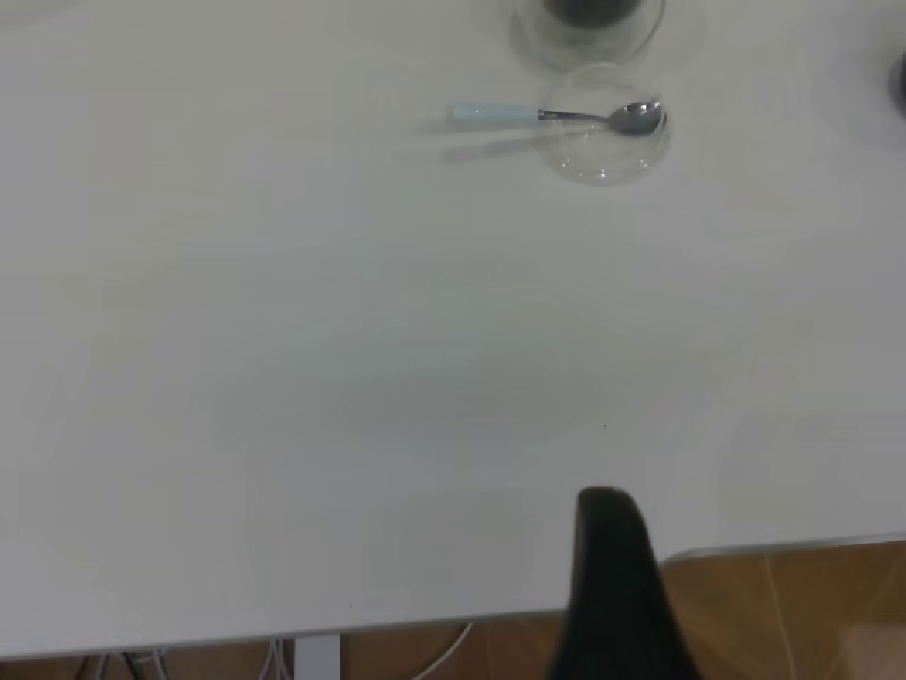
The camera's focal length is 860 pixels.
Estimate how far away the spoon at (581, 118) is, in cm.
56.2
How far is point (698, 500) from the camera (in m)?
0.469
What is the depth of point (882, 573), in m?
1.133
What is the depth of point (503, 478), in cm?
47.6
